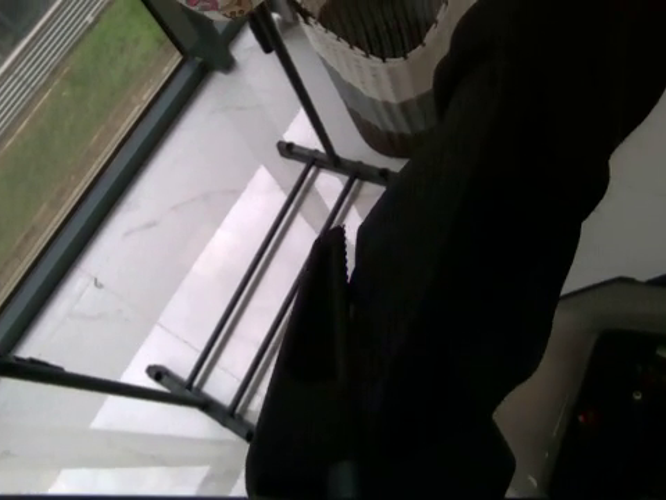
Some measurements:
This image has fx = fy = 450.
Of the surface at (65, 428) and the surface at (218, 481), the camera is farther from the surface at (65, 428).
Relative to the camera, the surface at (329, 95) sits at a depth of 52.5 in.
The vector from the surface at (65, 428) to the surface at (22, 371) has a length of 24.4 in.
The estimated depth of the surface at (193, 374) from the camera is 41.7 in.
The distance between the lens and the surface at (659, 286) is 27.8 in.
